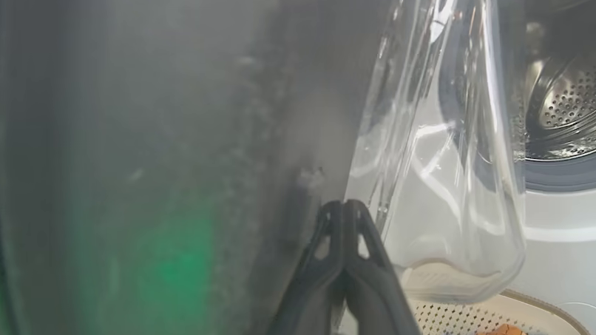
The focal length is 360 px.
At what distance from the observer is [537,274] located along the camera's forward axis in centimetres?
54.5

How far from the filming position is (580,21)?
39.3 cm

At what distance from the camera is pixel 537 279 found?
0.550 m

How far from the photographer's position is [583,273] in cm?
51.1

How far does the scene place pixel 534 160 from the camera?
0.492 meters

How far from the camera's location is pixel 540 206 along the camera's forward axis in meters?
0.508

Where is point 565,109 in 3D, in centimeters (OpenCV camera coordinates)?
(36.8, -8.0, 45.6)

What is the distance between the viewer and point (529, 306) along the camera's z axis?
0.535 m

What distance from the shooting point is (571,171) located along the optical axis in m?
0.468

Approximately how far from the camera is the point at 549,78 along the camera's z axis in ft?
1.465

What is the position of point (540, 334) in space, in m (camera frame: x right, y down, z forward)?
(0.373, 0.262, 0.532)
